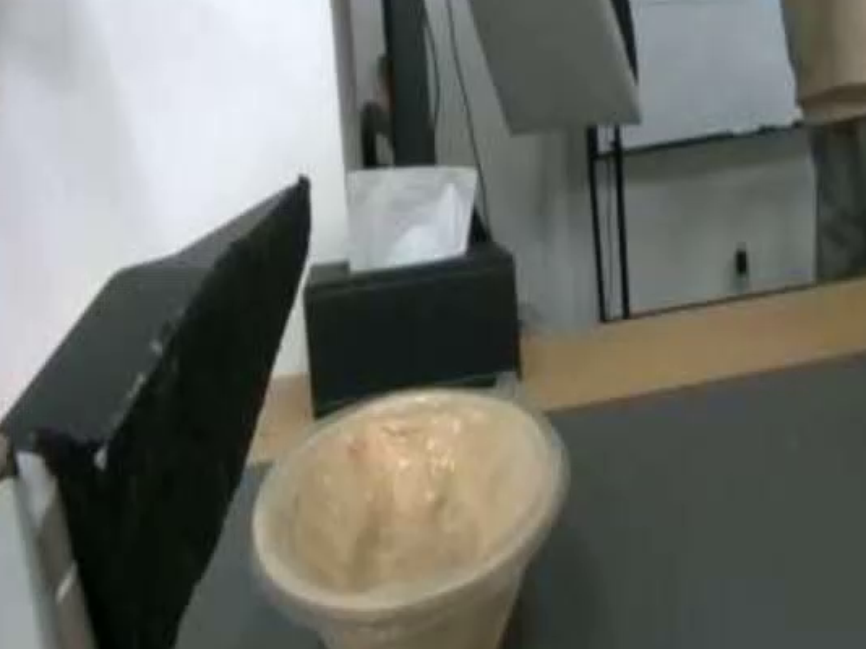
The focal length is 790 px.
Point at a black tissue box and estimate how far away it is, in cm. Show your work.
Location: (435, 323)
Edges: (308, 342), (517, 314)
Apparent size = sqrt((517 - 308)**2 + (342 - 314)**2) = 211 px
Physical size ~ 19.8 cm
Depth = focal length * physical size / apparent size = 790 * 19.8 / 211 = 74.1 cm
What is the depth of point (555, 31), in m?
2.019
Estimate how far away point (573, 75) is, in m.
2.056
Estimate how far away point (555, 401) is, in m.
0.719
